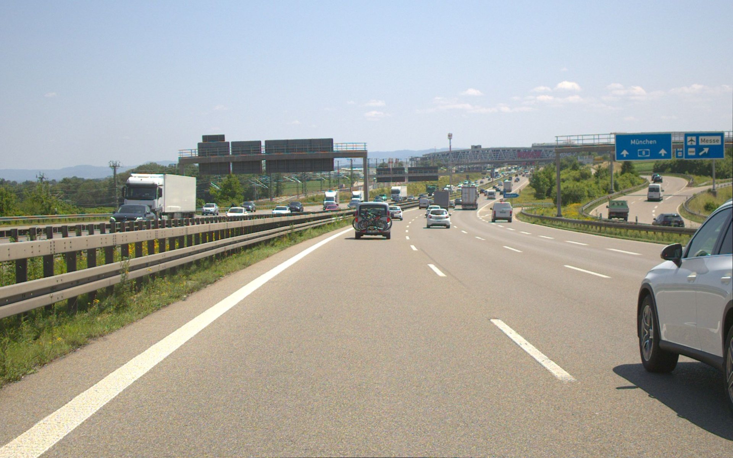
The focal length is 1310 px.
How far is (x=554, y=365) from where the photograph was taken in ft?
42.6

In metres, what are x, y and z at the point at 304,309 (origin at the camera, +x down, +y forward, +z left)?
(1.29, 20.07, 0.92)

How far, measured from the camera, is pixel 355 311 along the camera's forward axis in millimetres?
19524

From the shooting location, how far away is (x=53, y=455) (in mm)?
8082

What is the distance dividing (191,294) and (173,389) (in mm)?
11065

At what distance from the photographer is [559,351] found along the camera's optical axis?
1436 cm

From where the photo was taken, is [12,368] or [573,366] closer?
[12,368]

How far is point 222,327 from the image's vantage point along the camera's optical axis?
1694 cm

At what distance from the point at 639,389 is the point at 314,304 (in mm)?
10153

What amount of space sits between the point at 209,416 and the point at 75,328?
6419 mm

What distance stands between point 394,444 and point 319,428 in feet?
2.92

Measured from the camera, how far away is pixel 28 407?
392 inches

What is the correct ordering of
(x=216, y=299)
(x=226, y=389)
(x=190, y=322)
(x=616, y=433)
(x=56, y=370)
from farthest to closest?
(x=216, y=299), (x=190, y=322), (x=56, y=370), (x=226, y=389), (x=616, y=433)

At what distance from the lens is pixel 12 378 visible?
1123 cm

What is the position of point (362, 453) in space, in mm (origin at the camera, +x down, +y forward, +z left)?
(1434, 8237, 9)

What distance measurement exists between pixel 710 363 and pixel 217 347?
598cm

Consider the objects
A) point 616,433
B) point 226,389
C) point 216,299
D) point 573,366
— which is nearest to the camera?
point 616,433

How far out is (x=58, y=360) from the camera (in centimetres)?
1267

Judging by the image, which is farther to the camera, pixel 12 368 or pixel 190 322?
pixel 190 322

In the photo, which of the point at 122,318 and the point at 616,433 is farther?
the point at 122,318

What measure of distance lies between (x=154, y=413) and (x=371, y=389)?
6.92 feet

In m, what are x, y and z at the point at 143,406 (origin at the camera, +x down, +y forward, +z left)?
(1.40, 10.08, 1.70)

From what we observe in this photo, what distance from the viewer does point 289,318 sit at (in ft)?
60.2
